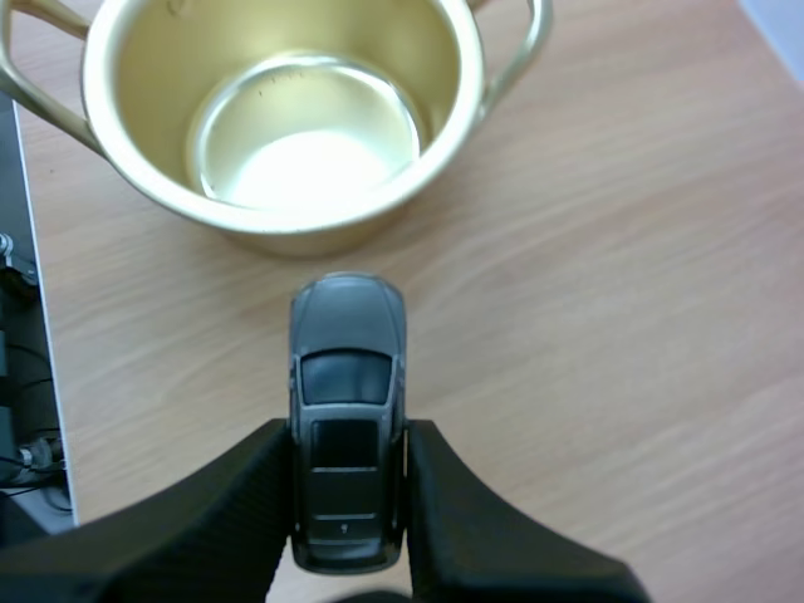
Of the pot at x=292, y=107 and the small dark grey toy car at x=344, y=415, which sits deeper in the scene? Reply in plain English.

The farther one is the pot.

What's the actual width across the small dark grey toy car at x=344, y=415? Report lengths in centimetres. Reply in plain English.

Looks like 2.5 cm.

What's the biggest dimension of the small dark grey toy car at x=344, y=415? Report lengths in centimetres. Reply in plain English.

Around 6.7 cm long.

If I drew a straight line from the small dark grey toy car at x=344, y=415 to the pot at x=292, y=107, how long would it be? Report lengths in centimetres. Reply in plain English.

roughly 21.8 cm

